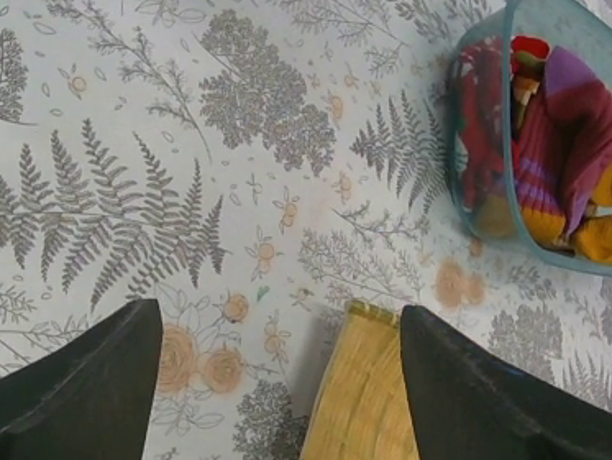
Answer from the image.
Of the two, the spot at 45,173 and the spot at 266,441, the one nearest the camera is the spot at 45,173.
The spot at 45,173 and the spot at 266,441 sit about 21.6 centimeters from each other.
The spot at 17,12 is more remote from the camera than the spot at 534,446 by 25.0 centimeters.
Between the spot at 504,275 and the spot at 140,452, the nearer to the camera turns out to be the spot at 140,452.
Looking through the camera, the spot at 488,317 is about 61.0 centimeters away.
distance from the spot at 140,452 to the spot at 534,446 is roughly 8.8 centimeters
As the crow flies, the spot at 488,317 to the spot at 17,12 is 47.1 centimeters.
